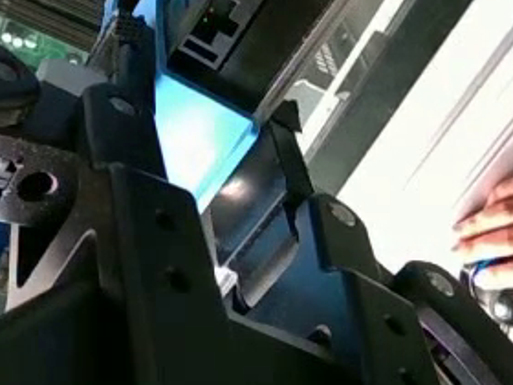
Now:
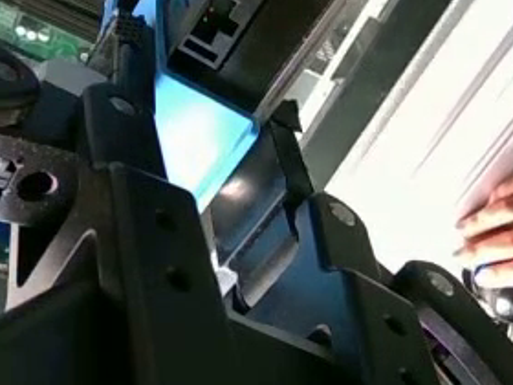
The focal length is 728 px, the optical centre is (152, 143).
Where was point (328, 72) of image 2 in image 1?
[333, 87]
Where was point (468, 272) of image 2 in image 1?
[465, 274]
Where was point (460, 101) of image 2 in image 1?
[458, 104]
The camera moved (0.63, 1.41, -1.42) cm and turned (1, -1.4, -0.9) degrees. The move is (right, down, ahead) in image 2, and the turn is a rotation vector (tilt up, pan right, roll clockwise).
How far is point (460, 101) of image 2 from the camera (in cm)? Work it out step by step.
Same point in image 1: (458, 104)
Lens distortion: small
Corrected for the turn = (458, 104) rotated by (-1, 1.4, 0.9) degrees = (479, 121)
Disparity in y = 121 - 101 = 20 px
Pixels from centre = 121 - 143 = -22 px
Depth = (focal length * move down - pixels from centre * move ahead) / disparity = (728 * 1.41 - (-22) * (-1.42)) / 20 = (1026.48 - 31.24) / 20 = 995.24 / 20 = 49.8 cm
